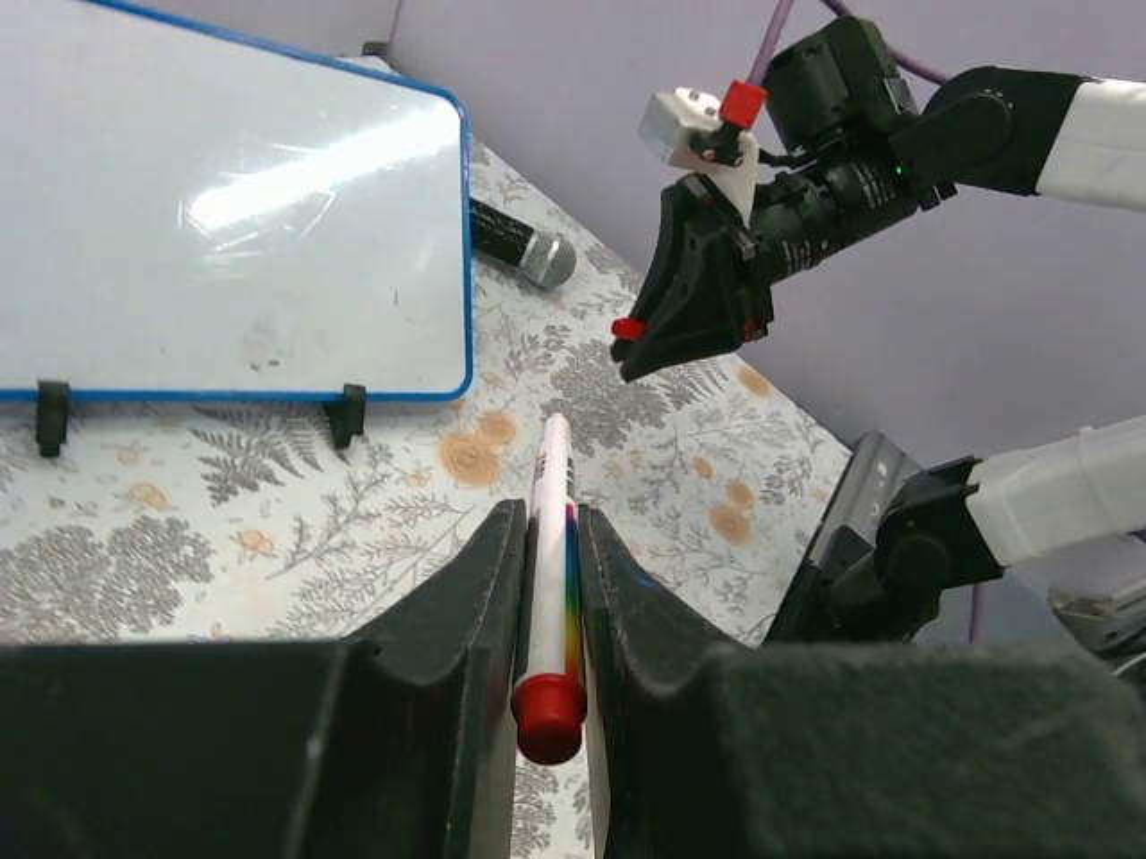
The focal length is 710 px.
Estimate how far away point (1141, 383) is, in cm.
62.3
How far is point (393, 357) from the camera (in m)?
0.449
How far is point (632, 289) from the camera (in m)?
0.734
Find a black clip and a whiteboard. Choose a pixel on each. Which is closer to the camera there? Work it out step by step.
Black clip: at (54, 398), depth ≈ 33.7 cm
Whiteboard: at (237, 210), depth ≈ 40.0 cm
Compare the depths: 33.7 < 40.0
Closer to the camera: black clip
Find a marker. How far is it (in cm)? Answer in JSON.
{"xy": [547, 702], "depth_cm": 9.0}
